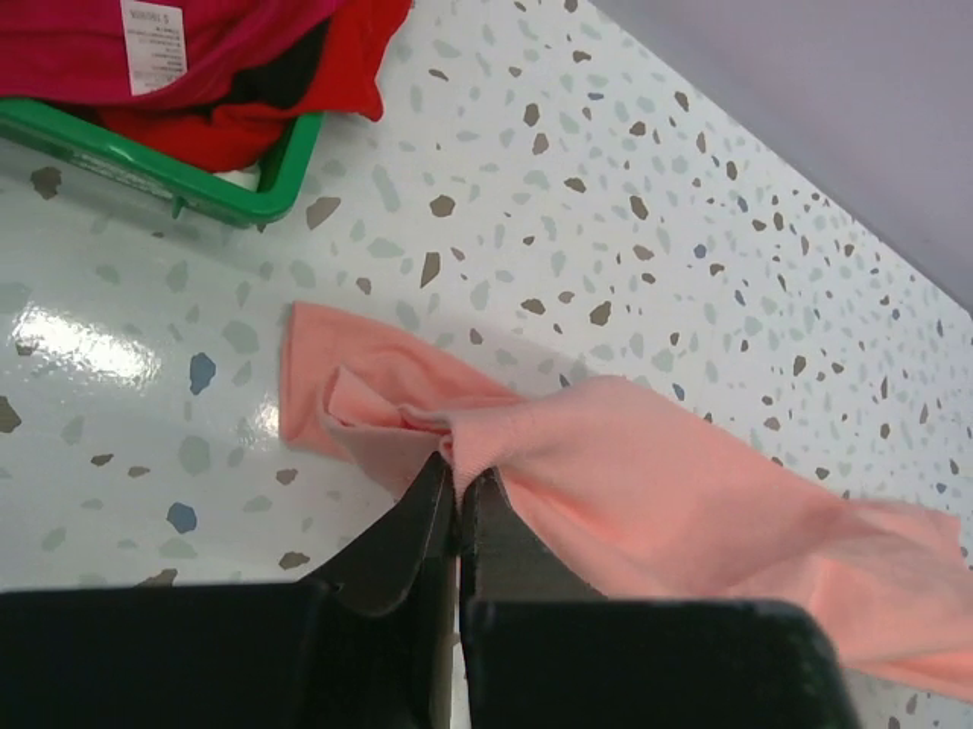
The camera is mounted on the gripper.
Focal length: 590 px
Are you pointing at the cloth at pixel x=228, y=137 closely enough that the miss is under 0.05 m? No.
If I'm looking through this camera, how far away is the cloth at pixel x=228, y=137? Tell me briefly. The cloth at pixel x=228, y=137 sits 0.285 m from the camera.
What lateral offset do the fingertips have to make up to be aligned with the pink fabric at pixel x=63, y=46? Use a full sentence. The side-to-side move that centers the gripper on the pink fabric at pixel x=63, y=46 is 0.174 m to the left.
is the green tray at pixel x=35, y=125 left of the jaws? Yes.
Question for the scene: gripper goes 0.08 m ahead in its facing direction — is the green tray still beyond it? Yes.
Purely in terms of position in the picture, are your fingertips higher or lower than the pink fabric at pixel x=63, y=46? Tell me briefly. In the picture, the fingertips appear lower than the pink fabric at pixel x=63, y=46.
